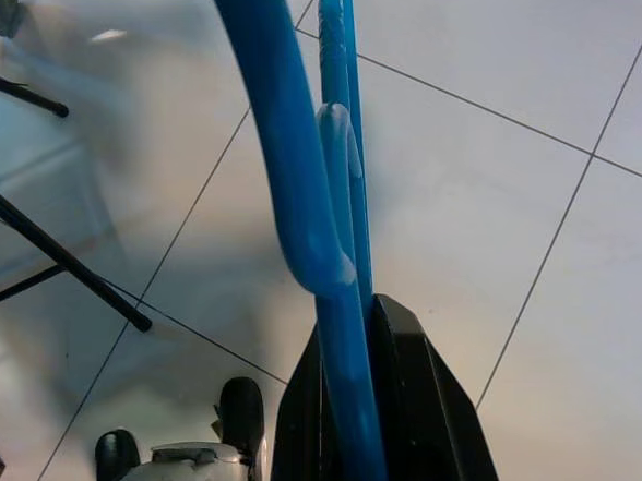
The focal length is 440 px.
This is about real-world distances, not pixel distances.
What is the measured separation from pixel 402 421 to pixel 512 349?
68.0cm

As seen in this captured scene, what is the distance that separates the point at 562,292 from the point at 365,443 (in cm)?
72.5

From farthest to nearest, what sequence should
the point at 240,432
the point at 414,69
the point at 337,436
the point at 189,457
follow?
the point at 414,69 > the point at 240,432 > the point at 189,457 > the point at 337,436

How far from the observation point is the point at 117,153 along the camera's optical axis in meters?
0.797

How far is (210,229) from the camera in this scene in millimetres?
730

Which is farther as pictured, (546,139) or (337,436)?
(546,139)

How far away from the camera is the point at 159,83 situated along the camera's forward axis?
0.823 metres

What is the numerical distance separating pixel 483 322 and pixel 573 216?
0.232m

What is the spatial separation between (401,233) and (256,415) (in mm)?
356

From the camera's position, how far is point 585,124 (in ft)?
2.438

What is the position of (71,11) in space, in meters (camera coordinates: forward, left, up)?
(0.855, 0.487, 0.447)

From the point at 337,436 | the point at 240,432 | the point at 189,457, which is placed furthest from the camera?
the point at 240,432

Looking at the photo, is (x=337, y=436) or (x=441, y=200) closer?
(x=337, y=436)

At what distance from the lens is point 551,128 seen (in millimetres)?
743

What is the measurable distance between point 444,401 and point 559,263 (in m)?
0.722

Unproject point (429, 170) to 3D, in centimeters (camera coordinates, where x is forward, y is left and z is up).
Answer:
(73.1, -18.1, 11.6)

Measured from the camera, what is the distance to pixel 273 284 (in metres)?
0.701

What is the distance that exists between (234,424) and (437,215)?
0.447 m

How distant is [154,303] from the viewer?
70.5cm

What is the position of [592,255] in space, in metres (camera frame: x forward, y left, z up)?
(0.695, -0.431, -0.024)

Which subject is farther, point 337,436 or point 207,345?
point 207,345

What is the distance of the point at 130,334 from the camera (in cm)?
70.2

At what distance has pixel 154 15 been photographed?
2.781 feet
